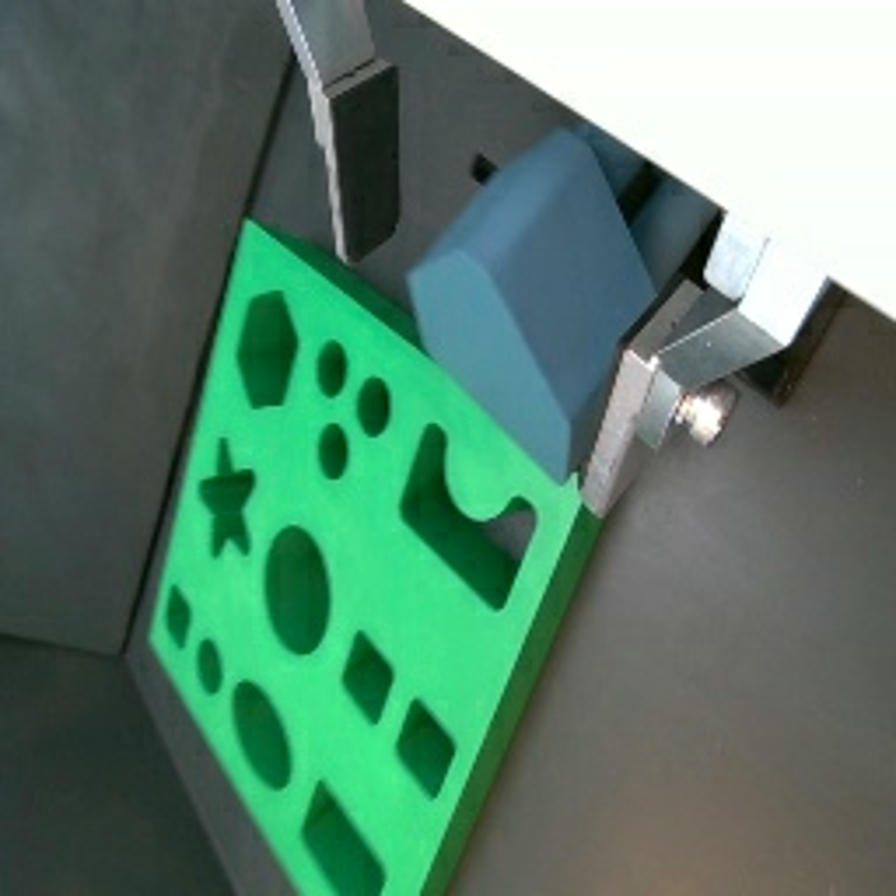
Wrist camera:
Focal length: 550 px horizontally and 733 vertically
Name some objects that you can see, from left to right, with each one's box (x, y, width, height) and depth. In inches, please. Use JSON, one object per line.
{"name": "green shape sorting board", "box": [150, 224, 448, 672], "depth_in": 10.6}
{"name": "blue block", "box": [410, 130, 244, 350], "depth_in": 5.4}

